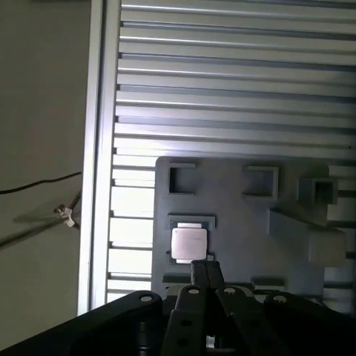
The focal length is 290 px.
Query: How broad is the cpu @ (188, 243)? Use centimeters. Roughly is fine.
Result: 4
